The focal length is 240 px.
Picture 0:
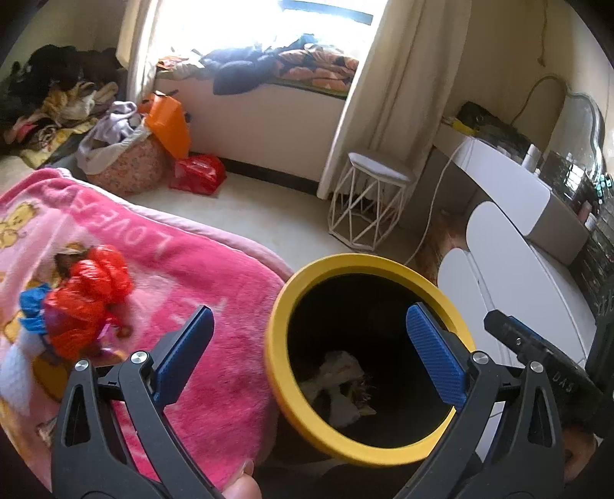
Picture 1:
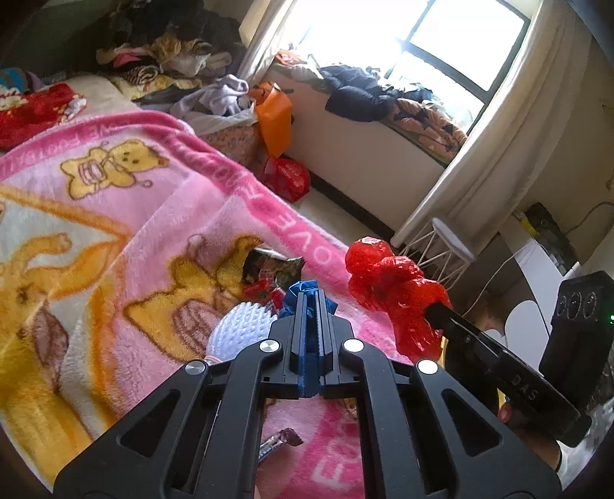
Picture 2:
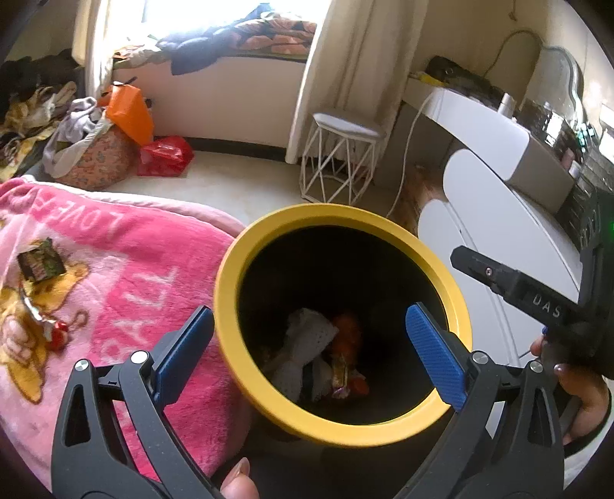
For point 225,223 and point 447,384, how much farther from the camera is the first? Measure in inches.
9.4 inches.
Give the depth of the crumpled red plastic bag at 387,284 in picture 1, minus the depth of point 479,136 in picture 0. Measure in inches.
-25.7 inches.
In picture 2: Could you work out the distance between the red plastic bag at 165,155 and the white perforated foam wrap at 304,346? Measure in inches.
51.1 inches.
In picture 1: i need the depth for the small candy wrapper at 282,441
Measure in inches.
5.7 inches.
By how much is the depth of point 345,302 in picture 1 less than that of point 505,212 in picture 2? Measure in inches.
2.5 inches.
